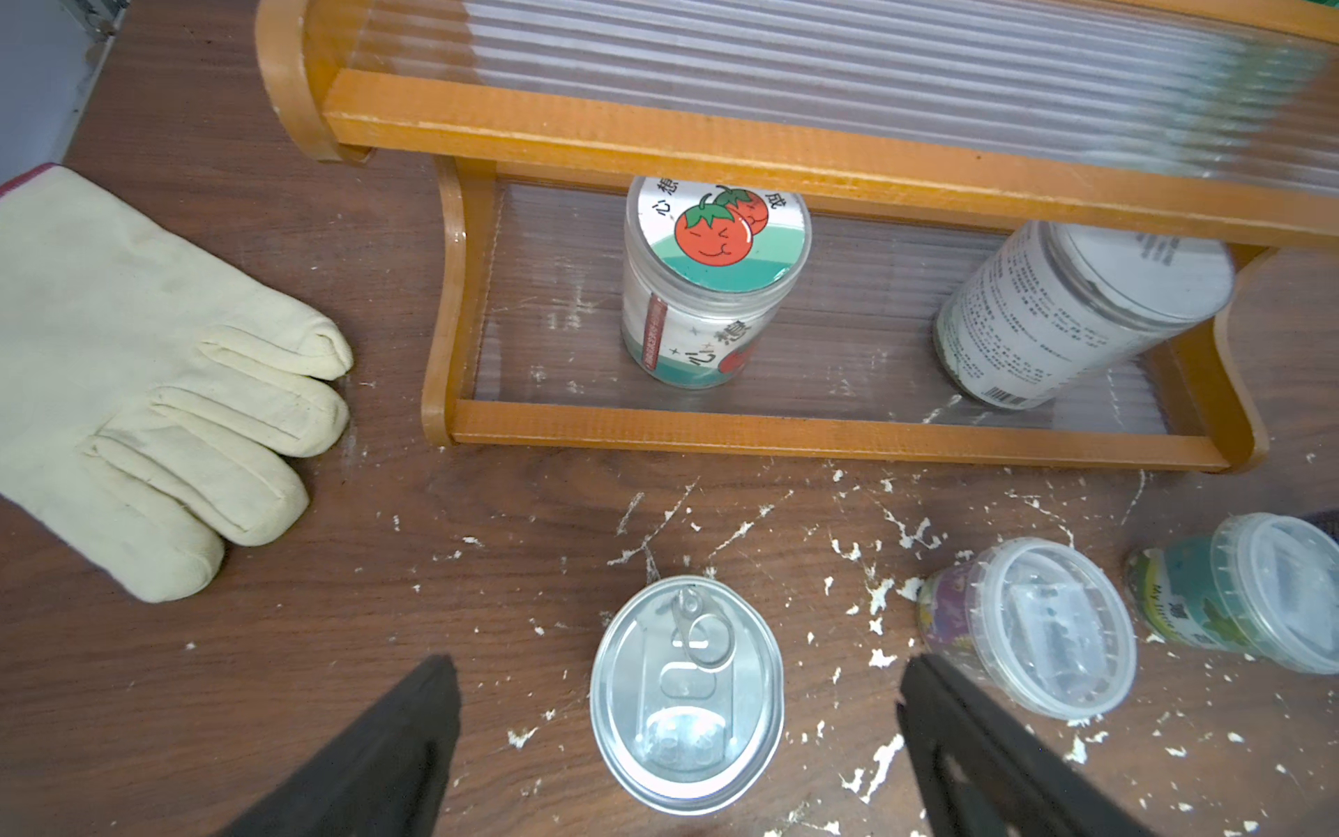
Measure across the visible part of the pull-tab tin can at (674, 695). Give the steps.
Physical size ≈ 7.4 cm
Edge pixels: (590, 695), (782, 695)
Size in pixels = 782 - 590 = 192 px
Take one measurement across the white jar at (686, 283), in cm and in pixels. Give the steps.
Physical size ≈ 7.3 cm
Edge pixels: (624, 277), (785, 295)
Size in pixels = sqrt((785 - 624)^2 + (295 - 277)^2) = 162 px
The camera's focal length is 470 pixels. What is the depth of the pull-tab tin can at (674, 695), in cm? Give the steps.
Distance = focal length * physical size / size in pixels = 470 * 7.4 / 192 = 18.1 cm
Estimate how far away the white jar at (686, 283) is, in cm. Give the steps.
Distance = focal length * physical size / size in pixels = 470 * 7.3 / 162 = 21.2 cm
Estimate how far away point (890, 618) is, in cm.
25.9
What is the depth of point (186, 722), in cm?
20.4
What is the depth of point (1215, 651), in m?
0.28
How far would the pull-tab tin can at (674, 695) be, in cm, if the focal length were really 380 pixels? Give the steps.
Distance = focal length * physical size / size in pixels = 380 * 7.4 / 192 = 14.6 cm
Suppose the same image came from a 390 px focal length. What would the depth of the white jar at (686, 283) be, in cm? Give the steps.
Distance = focal length * physical size / size in pixels = 390 * 7.3 / 162 = 17.6 cm
